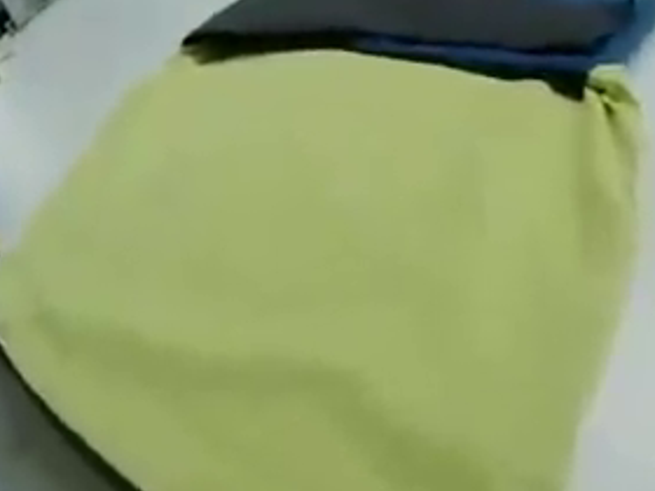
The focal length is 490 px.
Q: Is it point 223,40 or point 106,256 that's farther from the camera?
A: Point 223,40.
Q: Please tell me the depth of point 550,183 as seen from the camera.
A: 17 cm.
Q: More than 20 cm between the camera and point 85,157? Write 1 for yes and 0 for no.
A: 1
Q: Hey, which is nearer the camera, point 190,253 or point 576,436?
A: Point 576,436.
Q: Tell me the distance between point 190,253 and point 85,157.
A: 17 cm.
